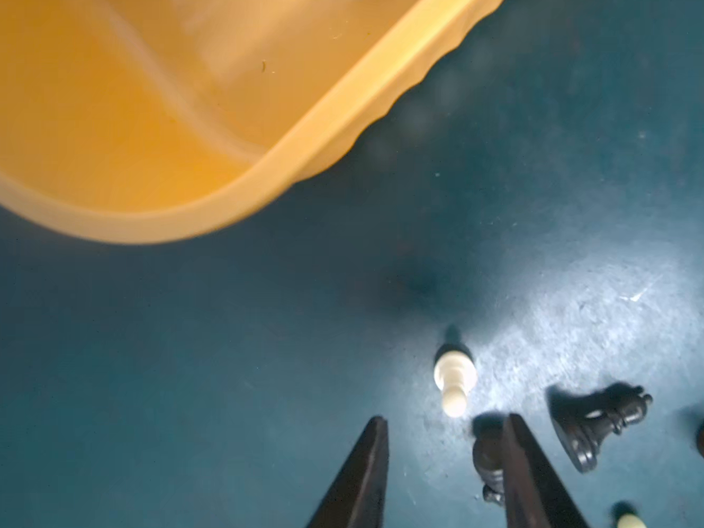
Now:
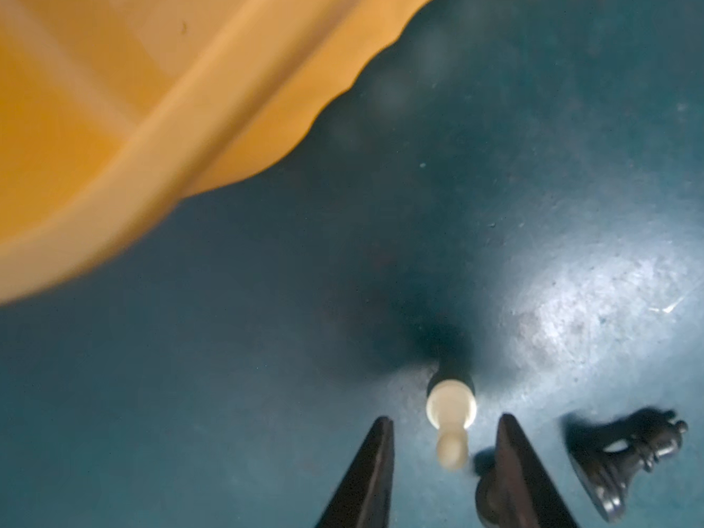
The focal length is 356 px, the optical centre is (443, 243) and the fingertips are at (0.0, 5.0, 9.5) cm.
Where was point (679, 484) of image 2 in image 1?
[648, 453]
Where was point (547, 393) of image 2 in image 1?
[534, 366]
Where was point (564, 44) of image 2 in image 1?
[549, 85]
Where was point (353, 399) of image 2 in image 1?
[373, 365]
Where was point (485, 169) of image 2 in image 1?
[486, 179]
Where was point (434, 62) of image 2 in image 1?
[448, 96]
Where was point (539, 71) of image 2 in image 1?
[530, 105]
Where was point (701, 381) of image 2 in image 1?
[664, 361]
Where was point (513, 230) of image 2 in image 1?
[508, 228]
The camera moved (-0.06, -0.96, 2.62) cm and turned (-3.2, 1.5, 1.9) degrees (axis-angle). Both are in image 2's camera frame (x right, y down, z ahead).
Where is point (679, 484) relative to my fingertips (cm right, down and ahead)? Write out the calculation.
In image 1: (648, 453)
Lens distortion: small
With the camera's turn undone = (648, 453) rotated by (3.2, -1.5, -1.9) degrees = (636, 418)
Disparity in y = 418 - 484 = -66 px
Pixels from centre = 418 - 243 = 175 px
Depth = (focal length * move down - pixels from centre * move ahead) / disparity = (356 * (-0.96) - 175 * 2.62) / (-66) = (-341.76 - 458.5) / (-66) = -800.26 / (-66) = 12.1 cm
Right of the camera: about 8.0 cm
Down from the camera: about 7.7 cm
Offset = (right, down, depth) - fingertips = (8.0, 7.7, 12.1) - (0.0, 5.0, 9.5) = (8.0, 2.7, 2.6) cm
If I closed now, would that point be between the fingertips? no
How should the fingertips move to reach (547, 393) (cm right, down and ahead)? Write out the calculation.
In image 1: (534, 366)
Lens distortion: small
With the camera's turn undone = (534, 366) rotated by (3.2, -1.5, -1.9) degrees = (526, 341)
Disparity in y = 341 - 393 = -52 px
Pixels from centre = 341 - 243 = 98 px
Depth = (focal length * move down - pixels from centre * move ahead) / disparity = (356 * (-0.96) - 98 * 2.62) / (-52) = (-341.76 - 256.76) / (-52) = -598.52 / (-52) = 11.5 cm
Right of the camera: about 3.4 cm
Down from the camera: about 4.5 cm
Offset = (right, down, depth) - fingertips = (3.4, 4.5, 11.5) - (0.0, 5.0, 9.5) = (3.4, -0.5, 2.0) cm
If I closed now, would that point be between the fingertips? no
